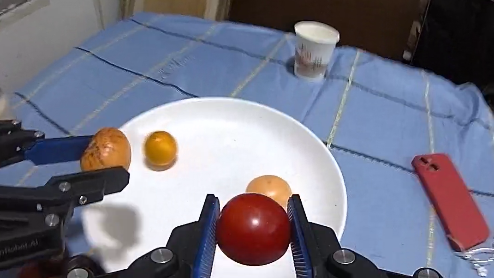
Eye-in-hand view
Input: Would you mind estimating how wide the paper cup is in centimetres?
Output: 6.0 cm
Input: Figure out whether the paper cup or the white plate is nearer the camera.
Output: The white plate
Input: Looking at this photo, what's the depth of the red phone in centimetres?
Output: 25.8 cm
